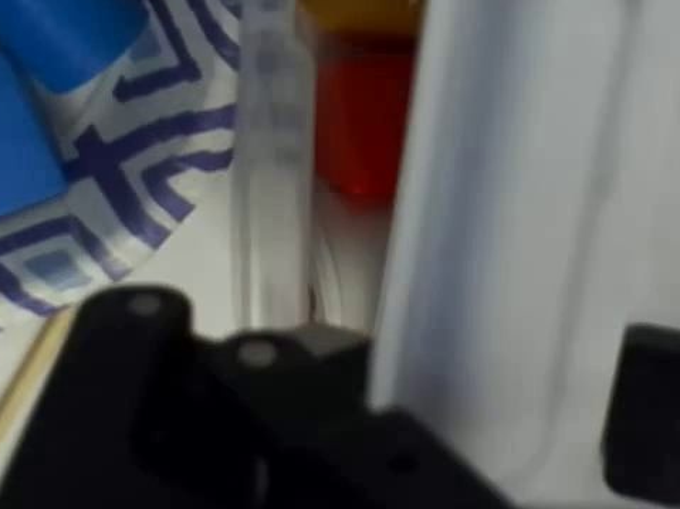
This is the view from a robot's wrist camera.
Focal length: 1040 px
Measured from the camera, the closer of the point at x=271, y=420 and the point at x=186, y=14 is the point at x=271, y=420.
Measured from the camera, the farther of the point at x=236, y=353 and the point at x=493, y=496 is the point at x=236, y=353.
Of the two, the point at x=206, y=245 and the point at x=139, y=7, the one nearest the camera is the point at x=139, y=7.
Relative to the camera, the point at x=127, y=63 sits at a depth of 10.2 in.
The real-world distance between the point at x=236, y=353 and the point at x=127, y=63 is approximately 6.1 in.
